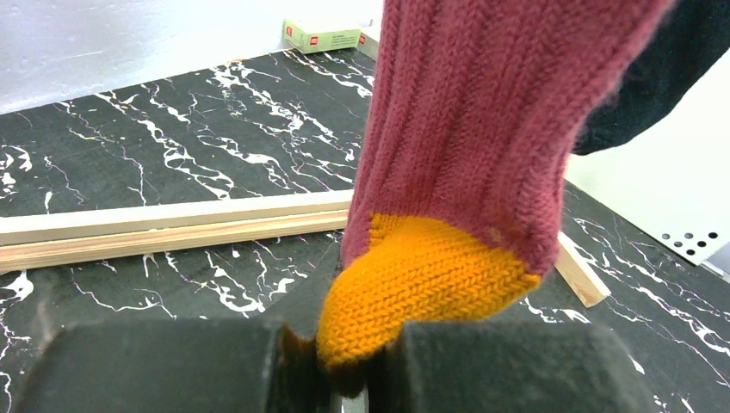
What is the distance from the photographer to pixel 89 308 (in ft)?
0.810

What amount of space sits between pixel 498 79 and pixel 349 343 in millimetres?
50

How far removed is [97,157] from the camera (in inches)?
13.22

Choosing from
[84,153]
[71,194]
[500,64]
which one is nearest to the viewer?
[500,64]

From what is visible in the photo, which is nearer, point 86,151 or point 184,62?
point 86,151

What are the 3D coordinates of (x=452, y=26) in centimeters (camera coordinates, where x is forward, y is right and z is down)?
(6.2, 1.6, -3.1)

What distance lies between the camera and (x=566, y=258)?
37.4cm

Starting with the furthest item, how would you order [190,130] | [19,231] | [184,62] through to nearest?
[184,62]
[190,130]
[19,231]

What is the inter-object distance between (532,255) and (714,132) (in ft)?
1.640

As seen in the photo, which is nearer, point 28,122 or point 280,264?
point 280,264

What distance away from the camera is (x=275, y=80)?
0.500 meters

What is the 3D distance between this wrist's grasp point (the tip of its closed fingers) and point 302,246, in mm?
182

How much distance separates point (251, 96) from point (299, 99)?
0.197 feet

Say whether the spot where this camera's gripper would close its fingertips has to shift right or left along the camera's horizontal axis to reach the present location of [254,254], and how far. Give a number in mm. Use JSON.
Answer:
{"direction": "left", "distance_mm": 84}

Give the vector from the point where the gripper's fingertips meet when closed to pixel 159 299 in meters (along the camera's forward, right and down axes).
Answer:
(0.113, -0.139, 0.046)

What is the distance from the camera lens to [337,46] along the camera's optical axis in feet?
1.969

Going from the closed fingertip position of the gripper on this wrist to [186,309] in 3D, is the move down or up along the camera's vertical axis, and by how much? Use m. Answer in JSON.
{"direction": "down", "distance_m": 0.053}

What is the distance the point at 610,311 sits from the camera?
0.364 meters

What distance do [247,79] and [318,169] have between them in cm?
18.5

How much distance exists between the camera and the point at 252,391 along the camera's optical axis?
0.030 meters

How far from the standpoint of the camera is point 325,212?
0.323m

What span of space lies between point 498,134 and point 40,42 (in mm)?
452

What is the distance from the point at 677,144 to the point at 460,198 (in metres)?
0.504

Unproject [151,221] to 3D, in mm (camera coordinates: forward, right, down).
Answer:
(256, -144, 8)

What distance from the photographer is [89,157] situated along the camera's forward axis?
0.334 meters

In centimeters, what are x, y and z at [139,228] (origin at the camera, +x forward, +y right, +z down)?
(25.9, -15.3, 1.3)
